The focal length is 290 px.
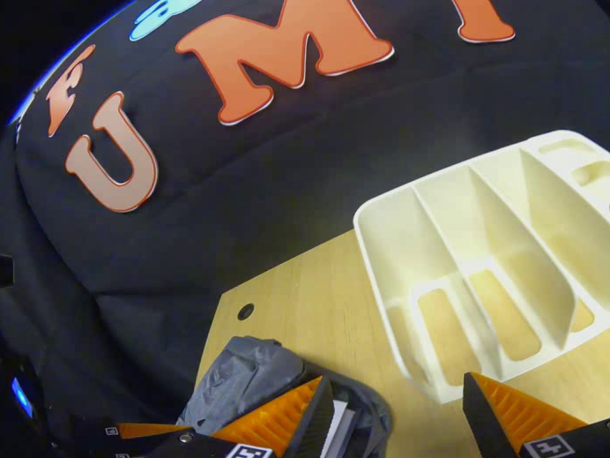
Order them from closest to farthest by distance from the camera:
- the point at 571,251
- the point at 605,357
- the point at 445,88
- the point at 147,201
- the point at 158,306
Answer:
the point at 605,357 < the point at 571,251 < the point at 445,88 < the point at 147,201 < the point at 158,306

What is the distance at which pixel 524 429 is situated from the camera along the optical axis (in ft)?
0.173

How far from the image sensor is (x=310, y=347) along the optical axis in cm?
45.4

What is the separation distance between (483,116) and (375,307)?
0.516 m

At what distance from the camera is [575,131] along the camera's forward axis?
0.453 m

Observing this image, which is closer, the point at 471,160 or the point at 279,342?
the point at 471,160

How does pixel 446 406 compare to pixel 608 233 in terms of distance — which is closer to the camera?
pixel 608 233

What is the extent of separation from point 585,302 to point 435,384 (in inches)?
9.03

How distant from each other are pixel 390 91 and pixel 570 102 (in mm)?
485

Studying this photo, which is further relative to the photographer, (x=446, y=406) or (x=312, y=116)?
(x=312, y=116)

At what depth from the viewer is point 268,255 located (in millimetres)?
749

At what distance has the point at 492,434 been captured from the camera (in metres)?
0.065

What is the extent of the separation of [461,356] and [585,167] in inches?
12.35

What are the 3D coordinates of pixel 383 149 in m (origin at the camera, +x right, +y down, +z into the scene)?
(0.154, -0.194, 0.567)

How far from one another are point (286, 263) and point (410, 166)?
421 mm

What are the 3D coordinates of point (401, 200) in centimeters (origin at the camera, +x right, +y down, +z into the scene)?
(11.7, -4.1, 33.7)

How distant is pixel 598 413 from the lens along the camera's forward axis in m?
0.099

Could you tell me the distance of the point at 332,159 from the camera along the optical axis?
586 millimetres

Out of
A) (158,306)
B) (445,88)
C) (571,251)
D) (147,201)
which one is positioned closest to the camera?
(571,251)

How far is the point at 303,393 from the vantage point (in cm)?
12.3

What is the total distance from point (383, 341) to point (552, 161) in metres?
0.369

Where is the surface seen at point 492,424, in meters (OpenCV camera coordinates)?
(0.068, 0.088, 0.069)

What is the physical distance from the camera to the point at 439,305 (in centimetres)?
35.7
